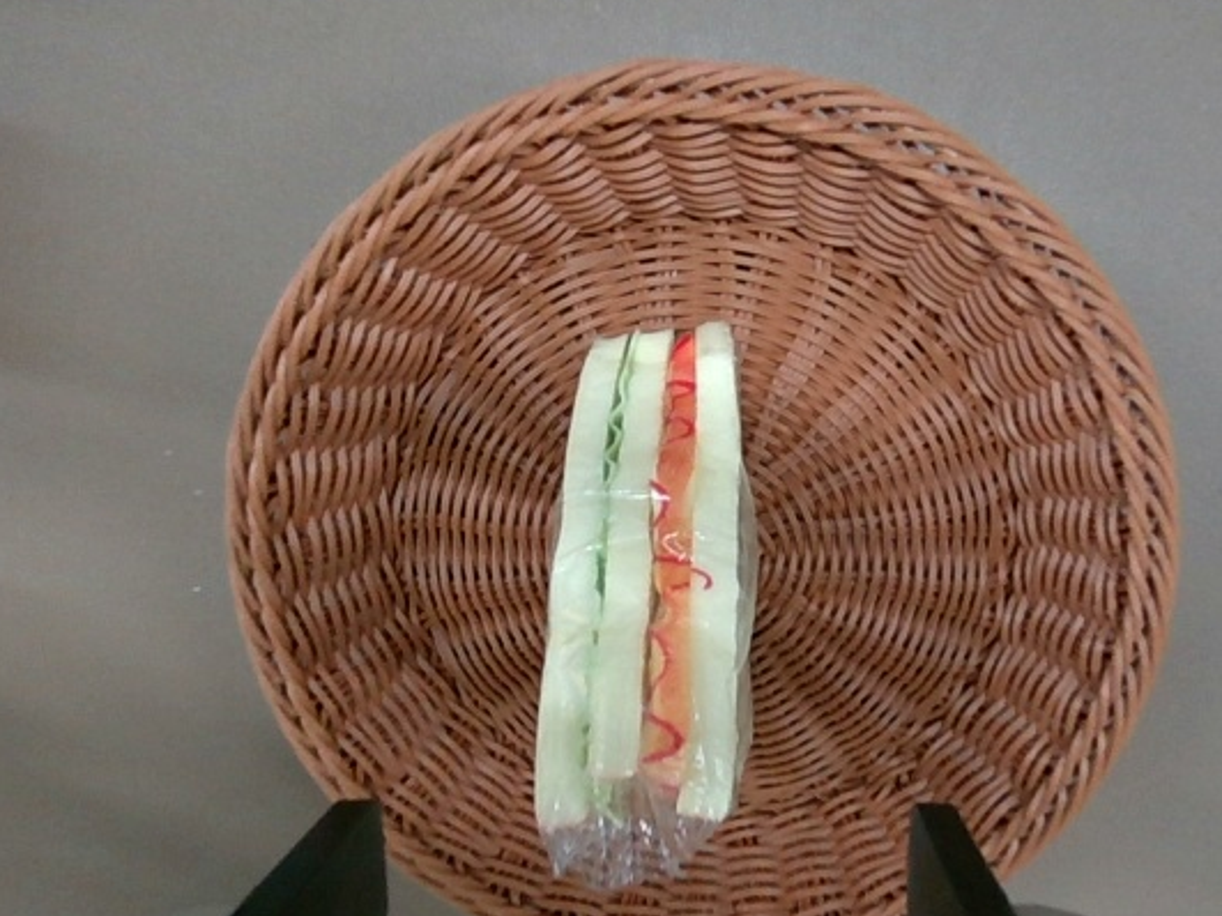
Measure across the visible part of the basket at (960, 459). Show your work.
Real size: about 28.7 cm
Edges: (228, 518), (1174, 518)
Size in pixels = 1174 - 228 = 946 px
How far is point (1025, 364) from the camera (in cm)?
27.6
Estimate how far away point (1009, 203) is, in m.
0.243
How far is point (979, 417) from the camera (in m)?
0.304
